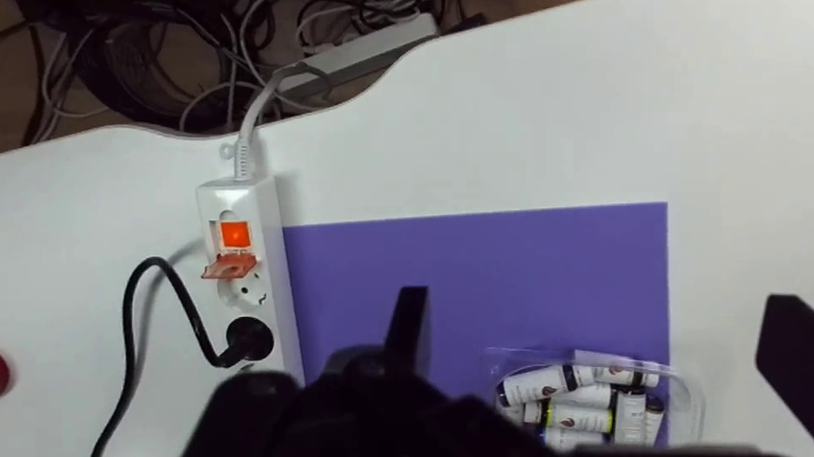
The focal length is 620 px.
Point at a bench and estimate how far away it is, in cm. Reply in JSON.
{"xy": [783, 147], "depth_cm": 48.1}
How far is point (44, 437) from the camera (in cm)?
57.4
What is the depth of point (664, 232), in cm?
50.3
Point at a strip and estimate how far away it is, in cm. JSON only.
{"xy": [276, 286], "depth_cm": 49.3}
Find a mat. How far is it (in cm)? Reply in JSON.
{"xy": [480, 274], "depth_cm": 51.8}
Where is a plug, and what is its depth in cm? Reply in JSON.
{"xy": [251, 338], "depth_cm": 48.5}
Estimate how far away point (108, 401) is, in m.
0.561
